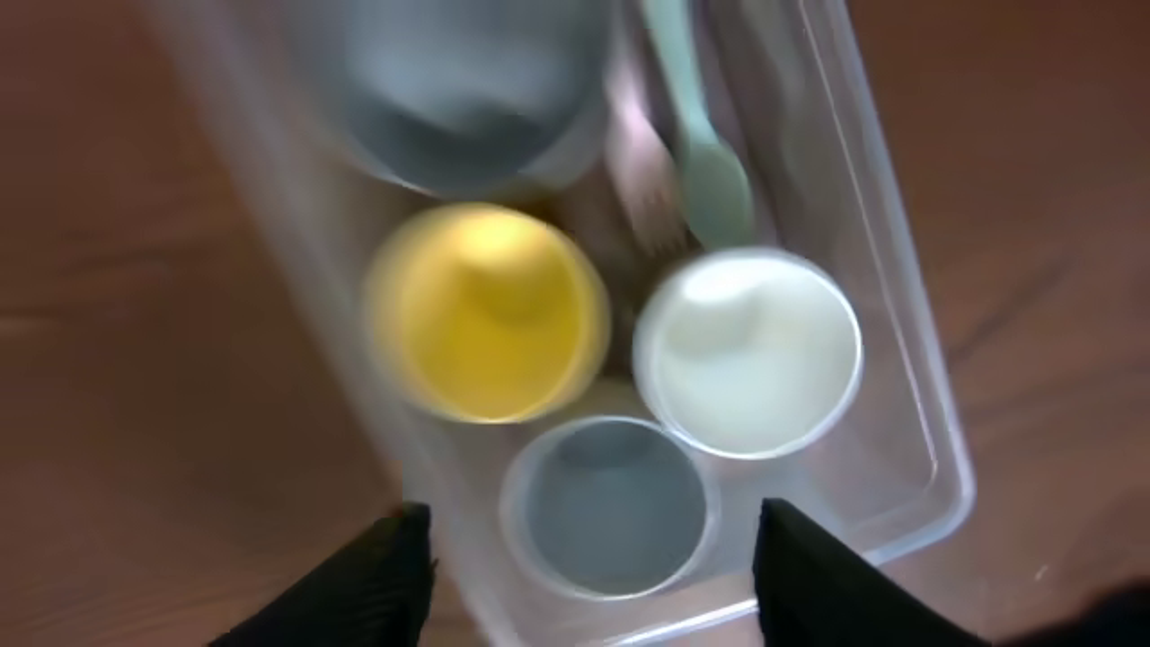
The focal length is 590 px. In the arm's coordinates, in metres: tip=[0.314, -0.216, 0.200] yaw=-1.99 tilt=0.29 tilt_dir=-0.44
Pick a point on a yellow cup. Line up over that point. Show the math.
Yellow cup: at (486, 315)
Spot straight below the gripper: (575, 350)
Offset right in the image ≈ -0.038 m
Offset up in the image ≈ 0.012 m
Image right, in the arm's axes = (cos(yaw), sin(yaw)) = (cos(-1.99), sin(-1.99)) = (-0.407, -0.913)
Image up, in the arm's axes = (-sin(yaw), cos(yaw)) = (0.913, -0.407)
Move = offset right · image right + offset up · image up = -0.038 · (-0.407, -0.913) + 0.012 · (0.913, -0.407) = (0.026, 0.030) m
Goal = tip + move = (0.314, -0.216) + (0.026, 0.030) = (0.340, -0.186) m
Distance to move = √(0.026² + 0.030²) = 0.040 m
Already lined up (within 0.02 m)? 0.040 ≥ 0.02, so no
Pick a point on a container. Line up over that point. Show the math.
Container: at (893, 342)
Spot straight below the gripper: (575, 350)
Offset right in the image ≈ 0.168 m
Offset up in the image ≈ -0.009 m
Image right, in the arm's axes = (cos(yaw), sin(yaw)) = (cos(-1.99), sin(-1.99)) = (-0.407, -0.913)
Image up, in the arm's axes = (-sin(yaw), cos(yaw)) = (0.913, -0.407)
Move = offset right · image right + offset up · image up = 0.168 · (-0.407, -0.913) + (-0.009) · (0.913, -0.407) = (-0.077, -0.150) m
Goal = tip + move = (0.314, -0.216) + (-0.077, -0.150) = (0.237, -0.366) m
Distance to move = √((-0.077)² + (-0.150)²) = 0.169 m
Already lined up (within 0.02 m)? 0.169 ≥ 0.02, so no
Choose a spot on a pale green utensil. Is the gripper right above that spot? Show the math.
Pale green utensil: at (692, 108)
Spot straight below the gripper: (575, 350)
Offset right in the image ≈ 0.056 m
Offset up in the image ≈ 0.107 m
Image right, in the arm's axes = (cos(yaw), sin(yaw)) = (cos(-1.99), sin(-1.99)) = (-0.407, -0.913)
Image up, in the arm's axes = (-sin(yaw), cos(yaw)) = (0.913, -0.407)
Move = offset right · image right + offset up · image up = 0.056 · (-0.407, -0.913) + 0.107 · (0.913, -0.407) = (0.075, -0.095) m
Goal = tip + move = (0.314, -0.216) + (0.075, -0.095) = (0.389, -0.311) m
Distance to move = √(0.075² + (-0.095)²) = 0.121 m
Lined up (within 0.02 m)? 0.121 ≥ 0.02, so no
